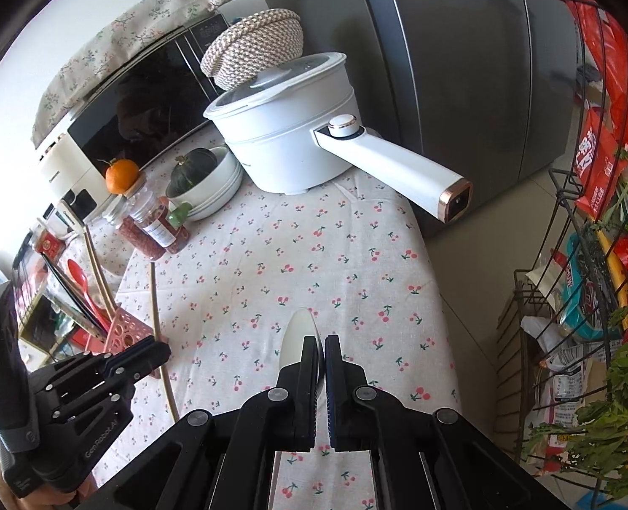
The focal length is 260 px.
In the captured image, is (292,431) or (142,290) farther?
(142,290)

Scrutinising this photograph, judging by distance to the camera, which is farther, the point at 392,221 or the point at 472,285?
the point at 472,285

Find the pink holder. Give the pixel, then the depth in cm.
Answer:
[125,327], 26.1 cm

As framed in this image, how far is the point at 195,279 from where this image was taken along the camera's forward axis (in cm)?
37.9

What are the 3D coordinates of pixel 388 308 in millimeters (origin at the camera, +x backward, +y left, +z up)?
(-250, -75, -53)

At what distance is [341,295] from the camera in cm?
27.8

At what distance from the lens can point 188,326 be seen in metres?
0.328

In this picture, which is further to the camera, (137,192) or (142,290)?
(137,192)

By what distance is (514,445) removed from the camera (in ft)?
0.598

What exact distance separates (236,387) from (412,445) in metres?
0.248

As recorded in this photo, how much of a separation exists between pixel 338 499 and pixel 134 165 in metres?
0.642

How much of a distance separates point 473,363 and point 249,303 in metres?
0.439

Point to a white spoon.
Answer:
(296,339)

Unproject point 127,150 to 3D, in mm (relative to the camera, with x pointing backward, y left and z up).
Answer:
(-474, 450, 265)

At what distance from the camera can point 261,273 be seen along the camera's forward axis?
0.339 m

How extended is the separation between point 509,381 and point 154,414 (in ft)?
1.720

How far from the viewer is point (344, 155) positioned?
27.9 cm

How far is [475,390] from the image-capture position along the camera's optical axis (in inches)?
14.80

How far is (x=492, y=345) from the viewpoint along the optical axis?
0.420 meters
